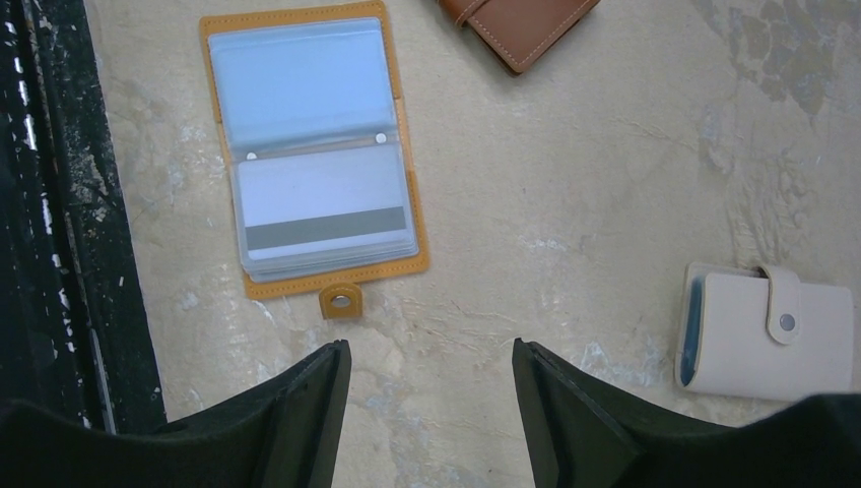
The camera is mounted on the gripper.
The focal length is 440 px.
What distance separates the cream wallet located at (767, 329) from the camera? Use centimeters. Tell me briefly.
That's 26 centimeters.

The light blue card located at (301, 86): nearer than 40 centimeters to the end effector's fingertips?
Yes.

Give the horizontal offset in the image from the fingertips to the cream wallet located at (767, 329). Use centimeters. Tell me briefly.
About 20 centimeters right, I think.

